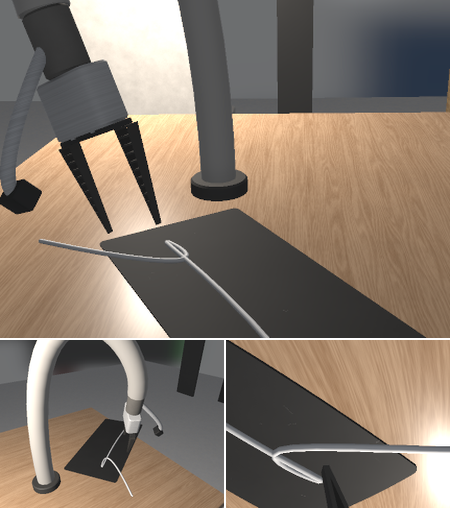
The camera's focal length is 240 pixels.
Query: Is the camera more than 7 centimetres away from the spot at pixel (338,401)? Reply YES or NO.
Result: YES
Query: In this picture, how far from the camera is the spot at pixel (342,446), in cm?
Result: 18.5 centimetres
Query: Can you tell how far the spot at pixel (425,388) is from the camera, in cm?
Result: 15.0 centimetres
